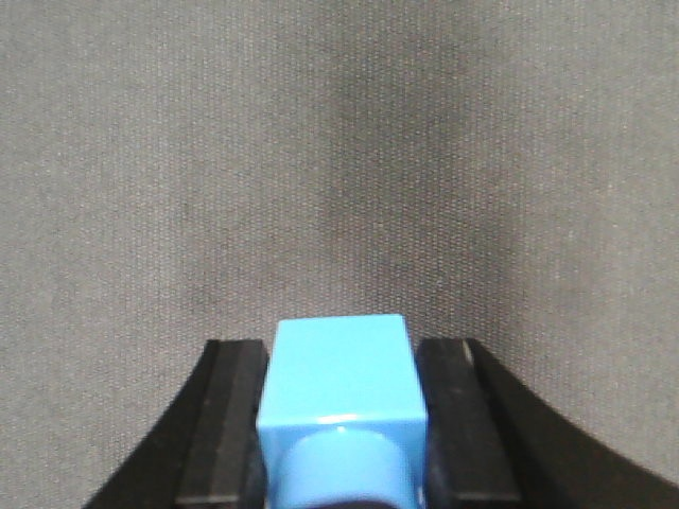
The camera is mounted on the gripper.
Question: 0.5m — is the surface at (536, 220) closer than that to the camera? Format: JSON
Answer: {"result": true}

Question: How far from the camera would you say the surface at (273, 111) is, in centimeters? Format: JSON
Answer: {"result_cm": 19.2}

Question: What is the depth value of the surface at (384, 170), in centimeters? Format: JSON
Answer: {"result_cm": 20.8}

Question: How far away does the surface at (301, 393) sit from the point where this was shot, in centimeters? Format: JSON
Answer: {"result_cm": 9.1}

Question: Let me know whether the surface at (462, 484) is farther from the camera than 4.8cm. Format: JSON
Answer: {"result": true}

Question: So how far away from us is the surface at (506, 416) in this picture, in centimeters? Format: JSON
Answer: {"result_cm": 8.8}

